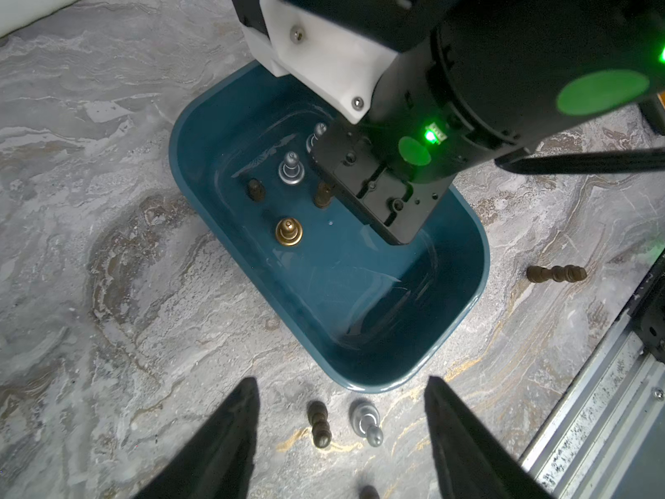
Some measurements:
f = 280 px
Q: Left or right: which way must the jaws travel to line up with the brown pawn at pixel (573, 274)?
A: right
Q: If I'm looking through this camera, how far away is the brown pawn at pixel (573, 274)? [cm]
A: 25.4cm
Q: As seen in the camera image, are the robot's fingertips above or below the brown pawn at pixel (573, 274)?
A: below
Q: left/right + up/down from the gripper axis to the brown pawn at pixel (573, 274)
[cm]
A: 20.9cm right, 5.7cm down
